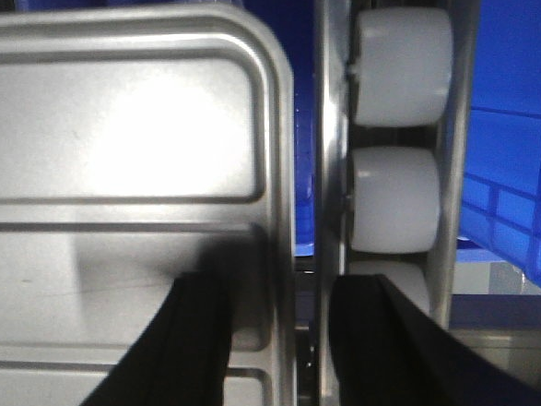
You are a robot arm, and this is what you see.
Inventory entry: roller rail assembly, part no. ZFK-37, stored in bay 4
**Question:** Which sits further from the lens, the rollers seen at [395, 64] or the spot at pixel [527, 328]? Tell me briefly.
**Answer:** I'd go with the spot at pixel [527, 328].

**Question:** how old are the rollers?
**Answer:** Can't tell their age from a photo.

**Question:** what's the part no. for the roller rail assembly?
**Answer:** ZFK-37

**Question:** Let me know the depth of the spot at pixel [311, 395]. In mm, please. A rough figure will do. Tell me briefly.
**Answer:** I'd estimate 137 mm.

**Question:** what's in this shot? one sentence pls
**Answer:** A close-up of two dark gripper fingers in front of a grey ridged panel and a metal rail holding white rollers, with blue plastic behind.

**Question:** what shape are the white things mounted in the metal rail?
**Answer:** short cylinders

